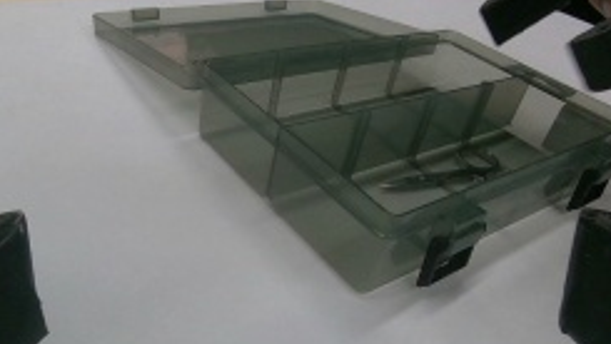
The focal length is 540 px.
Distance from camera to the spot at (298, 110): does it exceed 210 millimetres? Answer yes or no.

yes

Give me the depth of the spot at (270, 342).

~183 millimetres

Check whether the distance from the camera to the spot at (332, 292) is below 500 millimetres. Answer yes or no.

yes

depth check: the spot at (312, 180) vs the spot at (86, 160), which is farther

the spot at (86, 160)

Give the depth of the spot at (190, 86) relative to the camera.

~289 millimetres

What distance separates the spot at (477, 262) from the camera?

~244 millimetres

